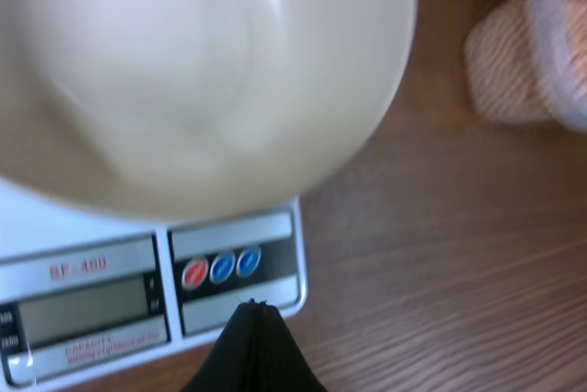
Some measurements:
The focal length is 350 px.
How wide must the gripper open to fit around the display @ (76, 311)? Reply in plain English.
Answer:
Around 0.019 meters, I'd say.
What distance is the white bowl @ (163, 109) from the camera at? Reply in plain English.
Answer:
0.154 meters.
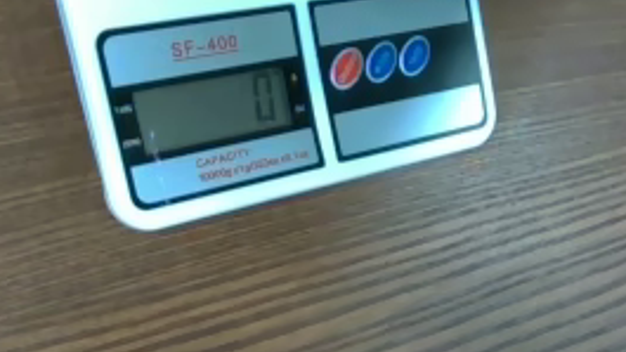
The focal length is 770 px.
What distance is the white scale @ (279, 60) from the camera at? Reply in plain English.
Answer:
0.254 meters.
